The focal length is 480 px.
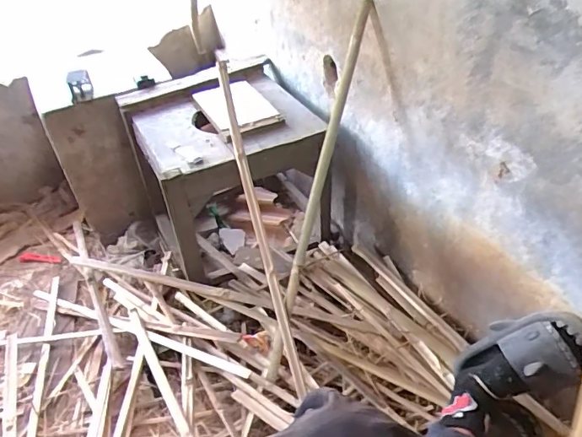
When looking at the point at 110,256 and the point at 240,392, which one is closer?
the point at 240,392

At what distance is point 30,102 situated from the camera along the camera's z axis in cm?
137.1

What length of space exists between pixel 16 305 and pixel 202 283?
495mm

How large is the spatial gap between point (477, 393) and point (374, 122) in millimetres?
575

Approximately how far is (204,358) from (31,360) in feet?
1.466

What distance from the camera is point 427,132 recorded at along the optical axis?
0.925 m

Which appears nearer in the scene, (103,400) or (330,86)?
(103,400)

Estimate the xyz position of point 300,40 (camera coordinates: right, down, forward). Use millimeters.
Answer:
(24, -437, 1180)

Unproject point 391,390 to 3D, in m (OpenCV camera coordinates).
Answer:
(0.211, 0.360, 1.009)

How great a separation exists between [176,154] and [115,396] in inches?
21.53

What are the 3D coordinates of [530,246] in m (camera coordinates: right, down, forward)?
(0.403, 0.048, 0.811)

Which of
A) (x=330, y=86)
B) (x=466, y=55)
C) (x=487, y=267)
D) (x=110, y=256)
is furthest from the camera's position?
(x=110, y=256)

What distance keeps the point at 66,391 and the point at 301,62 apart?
938 millimetres

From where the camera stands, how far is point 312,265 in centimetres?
127.5

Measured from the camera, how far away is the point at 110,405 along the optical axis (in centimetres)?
103.8

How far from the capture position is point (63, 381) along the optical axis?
42.20 inches

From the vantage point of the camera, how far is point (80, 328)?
118.7 cm

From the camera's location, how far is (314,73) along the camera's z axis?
3.882 feet

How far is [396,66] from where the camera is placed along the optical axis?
0.927 meters

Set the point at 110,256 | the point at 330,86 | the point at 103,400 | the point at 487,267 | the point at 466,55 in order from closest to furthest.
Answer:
the point at 466,55, the point at 487,267, the point at 103,400, the point at 330,86, the point at 110,256

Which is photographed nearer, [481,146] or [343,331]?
[481,146]

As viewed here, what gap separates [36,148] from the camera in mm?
1371

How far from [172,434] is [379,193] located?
0.701 metres
